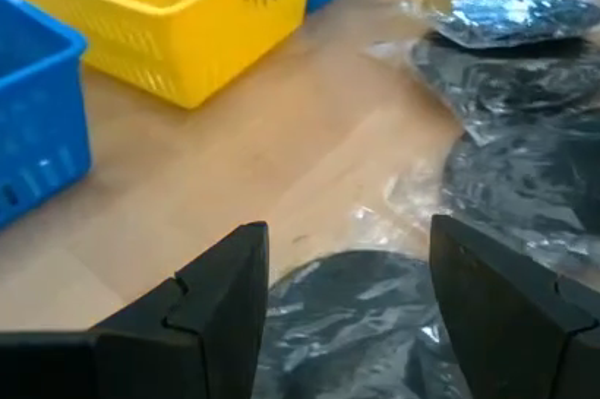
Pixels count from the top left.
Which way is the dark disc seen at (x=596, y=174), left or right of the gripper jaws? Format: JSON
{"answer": "right"}
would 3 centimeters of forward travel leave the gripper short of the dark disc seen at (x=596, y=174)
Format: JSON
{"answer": true}
